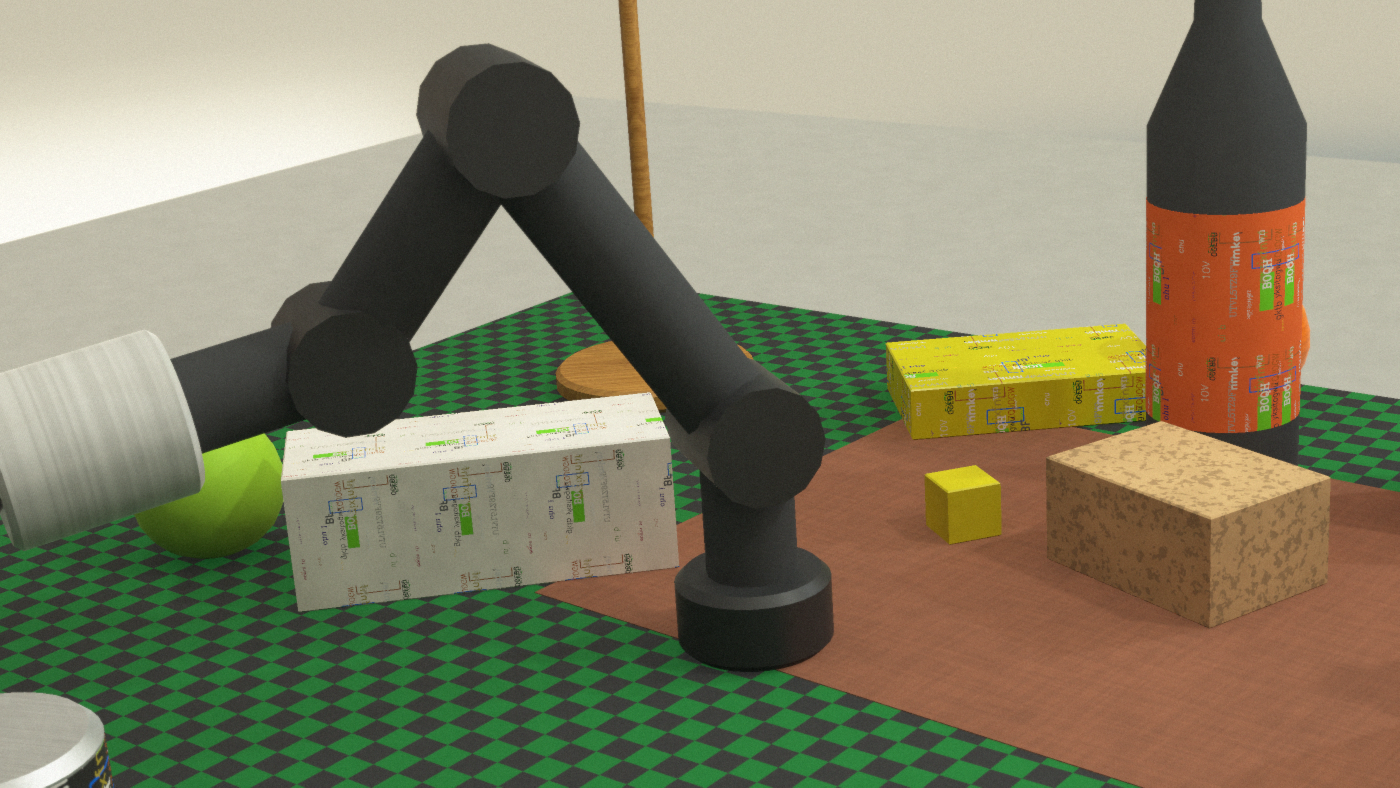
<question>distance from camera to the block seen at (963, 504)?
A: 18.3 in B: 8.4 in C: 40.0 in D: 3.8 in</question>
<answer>C</answer>
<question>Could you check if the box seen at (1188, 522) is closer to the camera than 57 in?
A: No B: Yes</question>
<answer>B</answer>
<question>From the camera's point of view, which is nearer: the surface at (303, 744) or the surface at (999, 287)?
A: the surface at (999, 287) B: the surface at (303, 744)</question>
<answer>B</answer>
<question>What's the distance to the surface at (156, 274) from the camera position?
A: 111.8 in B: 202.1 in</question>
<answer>B</answer>
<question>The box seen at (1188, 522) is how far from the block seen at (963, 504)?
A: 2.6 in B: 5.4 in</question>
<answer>B</answer>
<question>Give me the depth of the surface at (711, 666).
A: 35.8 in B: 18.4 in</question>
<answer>A</answer>
